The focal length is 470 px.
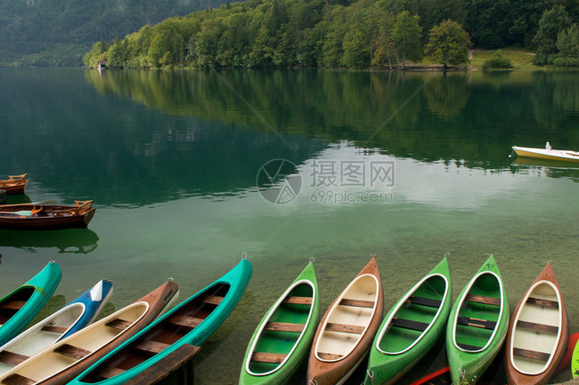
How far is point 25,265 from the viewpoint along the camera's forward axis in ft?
53.0

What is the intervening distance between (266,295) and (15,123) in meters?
44.4

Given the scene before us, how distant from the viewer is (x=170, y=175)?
26.7 meters

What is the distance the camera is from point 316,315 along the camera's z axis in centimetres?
998

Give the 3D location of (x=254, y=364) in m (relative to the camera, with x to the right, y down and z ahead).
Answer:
(-0.61, 3.08, 8.59)

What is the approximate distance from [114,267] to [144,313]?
5664 mm

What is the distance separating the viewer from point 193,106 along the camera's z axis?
57196 millimetres

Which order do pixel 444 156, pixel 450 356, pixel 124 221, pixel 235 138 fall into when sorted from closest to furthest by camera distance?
pixel 450 356, pixel 124 221, pixel 444 156, pixel 235 138

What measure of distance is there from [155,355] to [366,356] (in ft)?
12.9

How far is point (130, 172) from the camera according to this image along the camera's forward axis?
2774cm

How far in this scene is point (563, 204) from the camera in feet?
64.1

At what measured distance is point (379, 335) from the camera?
8930mm

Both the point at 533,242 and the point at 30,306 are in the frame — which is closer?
the point at 30,306

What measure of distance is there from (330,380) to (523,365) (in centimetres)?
341

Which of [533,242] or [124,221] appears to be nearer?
[533,242]

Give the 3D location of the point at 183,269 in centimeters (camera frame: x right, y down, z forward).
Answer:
(-323, 236, 1483)

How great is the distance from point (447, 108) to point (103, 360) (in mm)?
48882

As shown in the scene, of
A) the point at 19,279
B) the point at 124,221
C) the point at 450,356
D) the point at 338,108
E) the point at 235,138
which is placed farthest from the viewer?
the point at 338,108

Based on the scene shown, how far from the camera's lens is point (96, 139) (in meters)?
38.5

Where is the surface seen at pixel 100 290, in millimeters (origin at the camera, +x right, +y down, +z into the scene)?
(-4287, 2226, 11214)

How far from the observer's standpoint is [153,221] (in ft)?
63.5

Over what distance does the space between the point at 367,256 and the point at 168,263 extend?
6.27m
